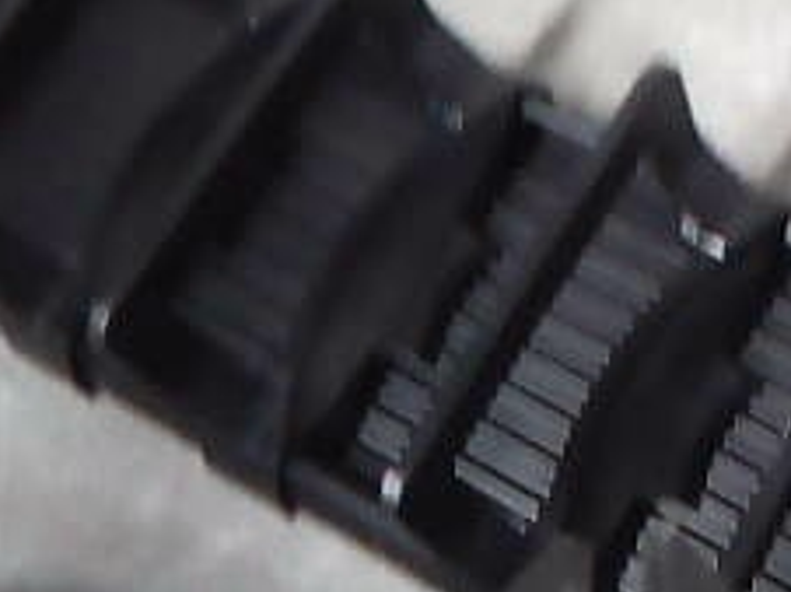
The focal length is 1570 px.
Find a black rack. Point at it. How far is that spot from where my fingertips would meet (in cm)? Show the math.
Where the fingertips would meet: at (621, 588), depth ~ 12.3 cm
Black rack: at (288, 141), depth ~ 36.0 cm
Ahead = object depth - fingertip depth = 36.0 - 12.3 = 23.7 cm
Right of the fingertips ~ -7.4 cm
Down from the fingertips ~ -4.5 cm
Distance = sqrt(ahead**2 + right**2 + down**2) = sqrt(23.7**2 + (-7.4)**2 + (-4.5)**2) = 25.2 cm
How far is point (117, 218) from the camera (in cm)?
37.0
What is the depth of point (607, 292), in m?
0.35
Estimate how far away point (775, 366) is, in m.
0.36
